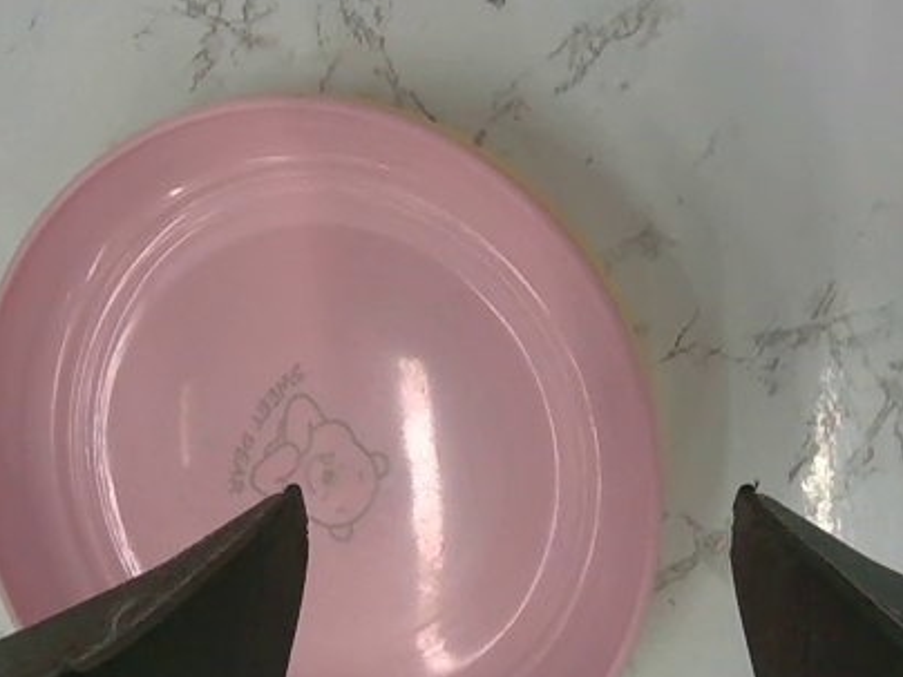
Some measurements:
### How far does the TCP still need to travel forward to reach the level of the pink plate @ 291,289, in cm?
Roughly 10.3 cm ahead of the tips.

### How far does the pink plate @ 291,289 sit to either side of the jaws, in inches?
Around 2.5 in to the left.

